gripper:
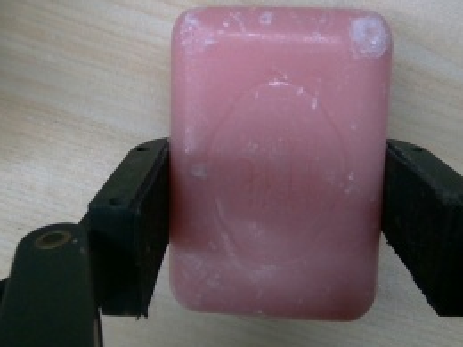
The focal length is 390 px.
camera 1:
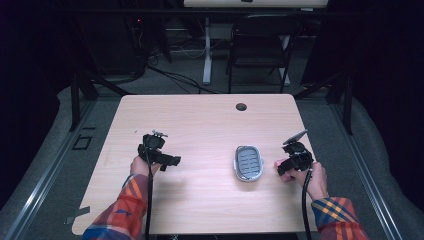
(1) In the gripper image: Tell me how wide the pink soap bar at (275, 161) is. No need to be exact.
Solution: 0.05m.
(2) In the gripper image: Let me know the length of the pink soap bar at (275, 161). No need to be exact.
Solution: 0.07m.
